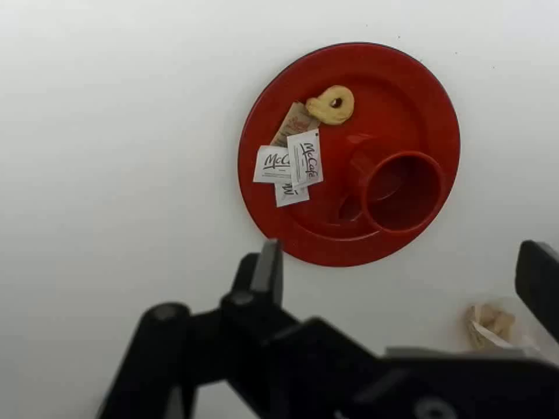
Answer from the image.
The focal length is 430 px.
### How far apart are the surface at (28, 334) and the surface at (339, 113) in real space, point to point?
Roughly 44.5 centimeters in a straight line.

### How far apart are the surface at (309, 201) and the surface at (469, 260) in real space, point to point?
Roughly 24.7 centimeters in a straight line.

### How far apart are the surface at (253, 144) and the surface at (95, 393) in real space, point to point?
Roughly 38.7 centimeters in a straight line.

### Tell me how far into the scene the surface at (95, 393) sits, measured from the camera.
The surface at (95, 393) sits about 57.2 centimeters away.

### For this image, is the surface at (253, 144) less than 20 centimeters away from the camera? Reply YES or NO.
NO

